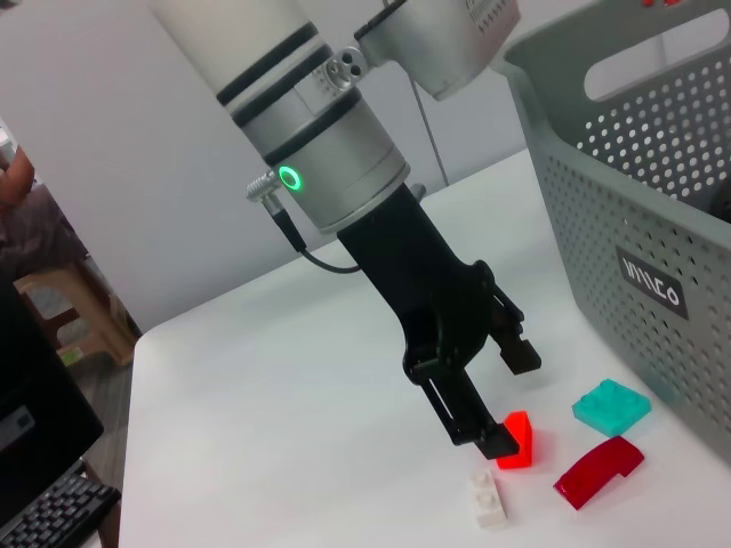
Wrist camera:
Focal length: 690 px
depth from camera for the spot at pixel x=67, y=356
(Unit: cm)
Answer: 220.6 cm.
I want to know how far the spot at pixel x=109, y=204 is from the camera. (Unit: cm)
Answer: 70.5 cm.
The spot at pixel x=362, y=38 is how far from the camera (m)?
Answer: 0.340 m.
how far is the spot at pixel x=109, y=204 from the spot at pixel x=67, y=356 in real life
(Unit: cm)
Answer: 168.6 cm.
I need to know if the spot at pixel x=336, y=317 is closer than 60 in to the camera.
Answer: Yes.
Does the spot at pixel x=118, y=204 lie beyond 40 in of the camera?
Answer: No.
